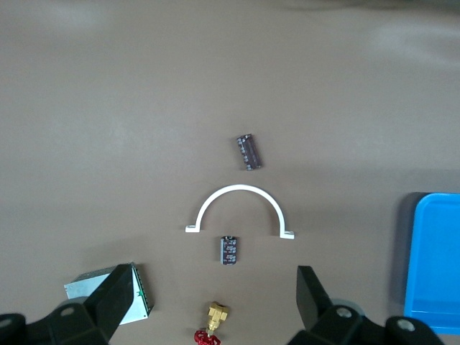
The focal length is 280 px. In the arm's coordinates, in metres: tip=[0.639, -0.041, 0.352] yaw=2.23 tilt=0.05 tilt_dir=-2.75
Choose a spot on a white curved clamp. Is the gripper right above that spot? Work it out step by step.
White curved clamp: pixel (284, 233)
Spot straight below the gripper: (225, 200)
Gap right in the picture ≈ 0.109 m
Gap up in the picture ≈ -0.062 m
Picture right, in the arm's axes = (cos(yaw), sin(yaw)) = (cos(2.23), sin(2.23)) = (-0.612, 0.790)
Picture up, in the arm's axes = (-sin(yaw), cos(yaw)) = (-0.790, -0.612)
Move = gap right × picture right + gap up × picture up = 0.109 × (-0.612, 0.790) + (-0.062) × (-0.790, -0.612) = (-0.018, 0.124) m
Goal = tip + move = (0.639, -0.041) + (-0.018, 0.124) = (0.621, 0.083) m
Length of the move = √((-0.018)² + 0.124²) = 0.125 m
Lined up (within 0.02 m)? 0.125 ≥ 0.02, so no
